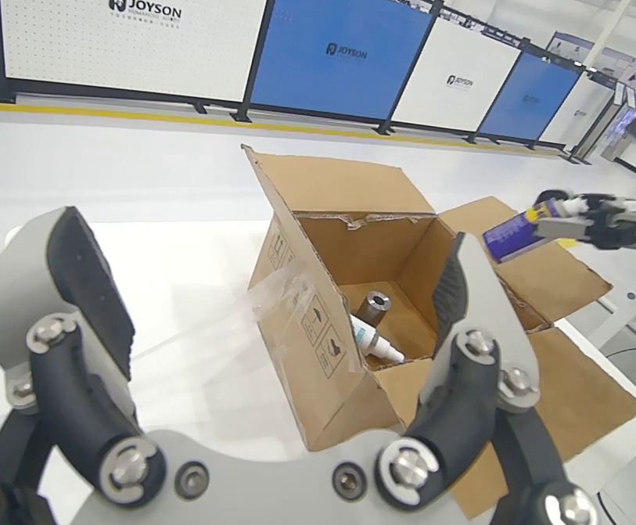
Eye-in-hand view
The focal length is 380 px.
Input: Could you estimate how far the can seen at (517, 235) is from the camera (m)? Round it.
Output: Approx. 0.44 meters
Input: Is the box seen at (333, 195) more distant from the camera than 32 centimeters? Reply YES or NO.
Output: YES
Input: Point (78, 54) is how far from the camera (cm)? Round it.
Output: Approx. 181 centimeters
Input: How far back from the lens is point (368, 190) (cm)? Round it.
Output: Approx. 60 centimeters
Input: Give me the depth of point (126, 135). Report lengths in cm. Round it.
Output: Approx. 194 centimeters
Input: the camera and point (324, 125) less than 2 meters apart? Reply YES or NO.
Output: NO
